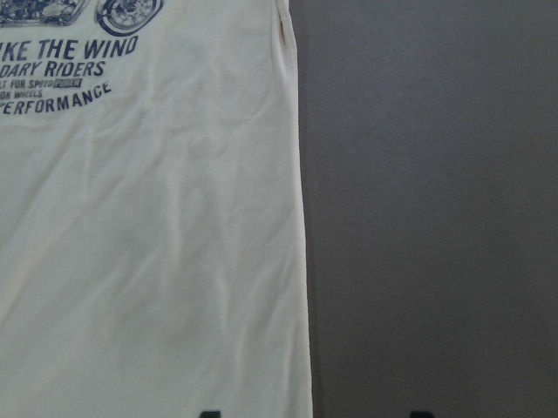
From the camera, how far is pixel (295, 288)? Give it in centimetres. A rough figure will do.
21cm
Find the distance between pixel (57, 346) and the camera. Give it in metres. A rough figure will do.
0.20m
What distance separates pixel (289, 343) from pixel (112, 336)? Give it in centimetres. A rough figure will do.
9cm
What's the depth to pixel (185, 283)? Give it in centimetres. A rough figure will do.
21cm
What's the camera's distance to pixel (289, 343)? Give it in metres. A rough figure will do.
0.20m
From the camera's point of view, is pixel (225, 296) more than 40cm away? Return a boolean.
False
